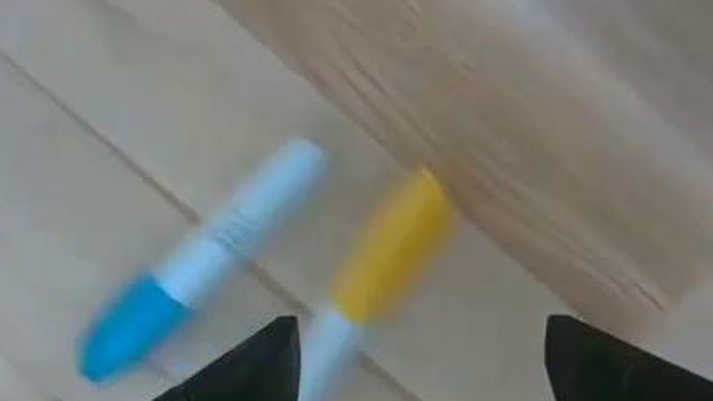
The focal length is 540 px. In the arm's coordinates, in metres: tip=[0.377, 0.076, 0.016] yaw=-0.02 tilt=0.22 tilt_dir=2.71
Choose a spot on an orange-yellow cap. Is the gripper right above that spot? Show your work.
Orange-yellow cap: pixel (404, 236)
Going straight down, the gripper lands at: (432, 294)
Error right in the picture ≈ -0.006 m
Error up in the picture ≈ 0.015 m
Picture right, in the arm's axes = (cos(yaw), sin(yaw)) = (cos(-0.02), sin(-0.02)) = (1.000, -0.020)
Picture up, in the arm's axes = (-sin(yaw), cos(yaw)) = (0.020, 1.000)
Move = error right × picture right + error up × picture up = -0.006 × (1.000, -0.020) + 0.015 × (0.020, 1.000) = (-0.006, 0.015) m
New position = tip + move = (0.377, 0.076) + (-0.006, 0.015) = (0.371, 0.091) m
Length of the move = √((-0.006)² + 0.015²) = 0.016 m
Lined up (within 0.02 m)? 0.016 < 0.02, so yes
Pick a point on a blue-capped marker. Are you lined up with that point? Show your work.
Blue-capped marker: pixel (156, 304)
Going straight down, the gripper lands at: (432, 294)
Error right in the picture ≈ -0.067 m
Error up in the picture ≈ -0.004 m
Picture right, in the arm's axes = (cos(yaw), sin(yaw)) = (cos(-0.02), sin(-0.02)) = (1.000, -0.020)
Picture up, in the arm's axes = (-sin(yaw), cos(yaw)) = (0.020, 1.000)
Move = error right × picture right + error up × picture up = -0.067 × (1.000, -0.020) + (-0.004) × (0.020, 1.000) = (-0.067, -0.003) m
New position = tip + move = (0.377, 0.076) + (-0.067, -0.003) = (0.310, 0.073) m
Length of the move = √((-0.067)² + (-0.003)²) = 0.067 m
Lined up (within 0.02 m)? 0.067 ≥ 0.02, so no
